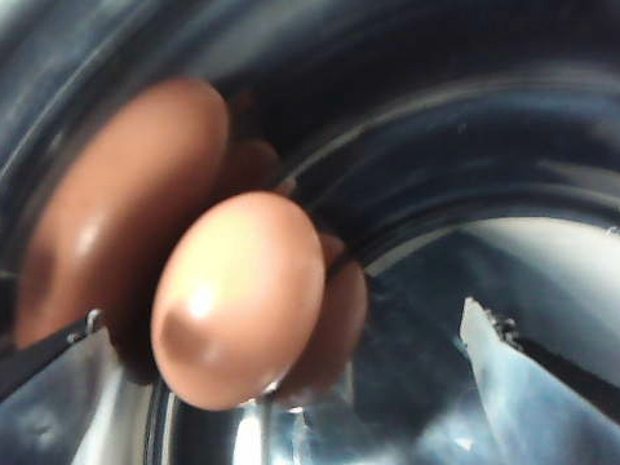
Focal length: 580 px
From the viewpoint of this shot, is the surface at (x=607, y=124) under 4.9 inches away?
Nope
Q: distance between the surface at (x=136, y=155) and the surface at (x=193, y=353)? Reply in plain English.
About 1.9 inches, straight-line.
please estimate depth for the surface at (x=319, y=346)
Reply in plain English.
Approximately 6.8 inches.
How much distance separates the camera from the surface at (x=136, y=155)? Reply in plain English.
The depth is 5.4 inches.
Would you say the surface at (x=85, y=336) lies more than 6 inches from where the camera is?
Nope
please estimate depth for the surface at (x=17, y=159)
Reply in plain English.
Approximately 5.2 inches.
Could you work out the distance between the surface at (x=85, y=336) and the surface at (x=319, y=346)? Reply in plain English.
It's about 2.9 inches.
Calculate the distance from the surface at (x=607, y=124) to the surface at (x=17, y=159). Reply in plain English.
roughly 6.0 inches
